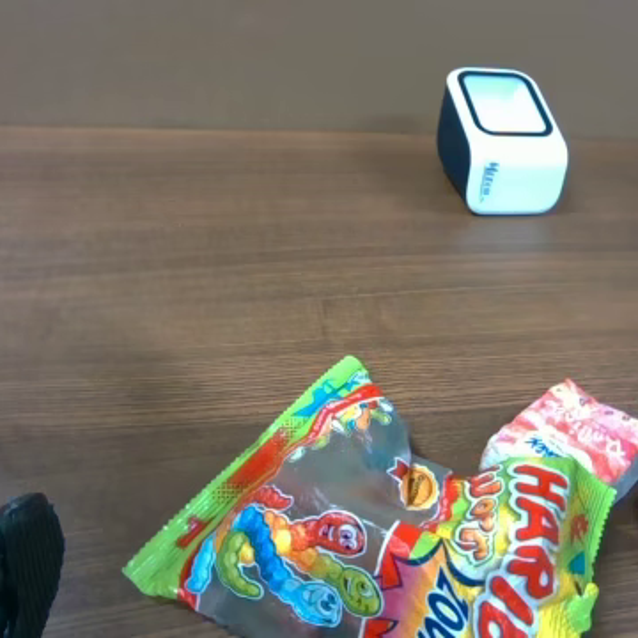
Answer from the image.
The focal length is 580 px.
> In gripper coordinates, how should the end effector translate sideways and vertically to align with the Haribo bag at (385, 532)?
0.4 inches to the right / 3.3 inches down
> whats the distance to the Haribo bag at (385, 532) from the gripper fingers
Around 4.5 inches
